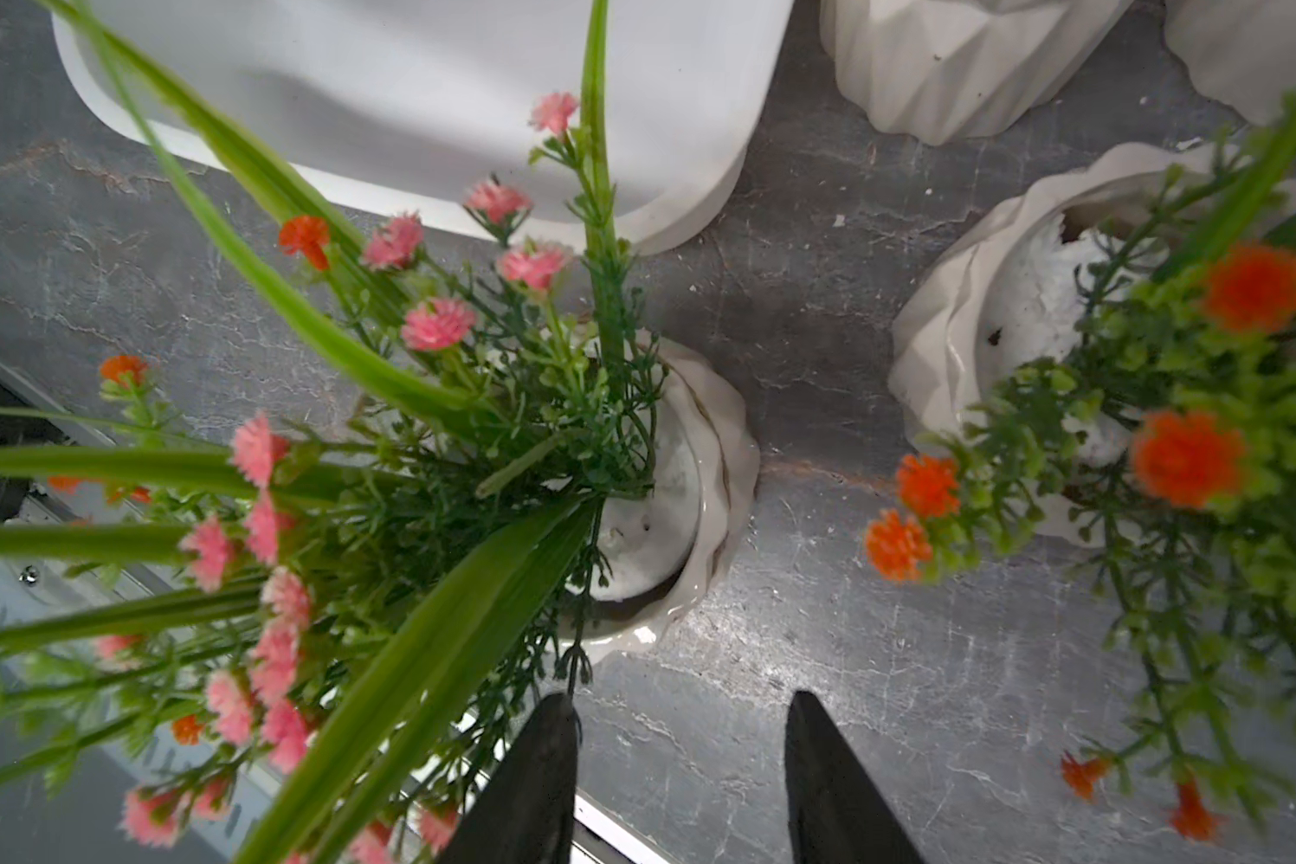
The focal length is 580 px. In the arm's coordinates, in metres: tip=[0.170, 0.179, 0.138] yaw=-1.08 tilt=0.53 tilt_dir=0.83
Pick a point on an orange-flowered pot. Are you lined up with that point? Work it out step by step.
Orange-flowered pot: pixel (972, 338)
Where the gripper would land: (754, 564)
Offset right in the picture ≈ 0.056 m
Offset up in the picture ≈ 0.067 m
Picture right, in the arm's axes = (cos(yaw), sin(yaw)) = (cos(-1.08), sin(-1.08)) = (0.471, -0.882)
Picture up, in the arm's axes = (-sin(yaw), cos(yaw)) = (0.882, 0.471)
Move = offset right * picture right + offset up * picture up = 0.056 * (0.471, -0.882) + 0.067 * (0.882, 0.471) = (0.085, -0.018) m
Target = tip + move = (0.170, 0.179) + (0.085, -0.018) = (0.255, 0.161) m
Length of the move = sqrt(0.085^2 + (-0.018)^2) = 0.087 m
Lined up (within 0.02 m)? 0.087 >= 0.02, so no
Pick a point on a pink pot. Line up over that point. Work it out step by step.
Pink pot: pixel (693, 480)
Where the gripper would land: (754, 564)
Offset right in the picture ≈ -0.011 m
Offset up in the picture ≈ 0.035 m
Picture right, in the arm's axes = (cos(yaw), sin(yaw)) = (cos(-1.08), sin(-1.08)) = (0.471, -0.882)
Picture up, in the arm's axes = (-sin(yaw), cos(yaw)) = (0.882, 0.471)
Move = offset right * picture right + offset up * picture up = -0.011 * (0.471, -0.882) + 0.035 * (0.882, 0.471) = (0.026, 0.026) m
Target = tip + move = (0.170, 0.179) + (0.026, 0.026) = (0.196, 0.205) m
Length of the move = sqrt(0.026^2 + 0.026^2) = 0.037 m
Lined up already (within 0.02 m)? 0.037 >= 0.02, so no
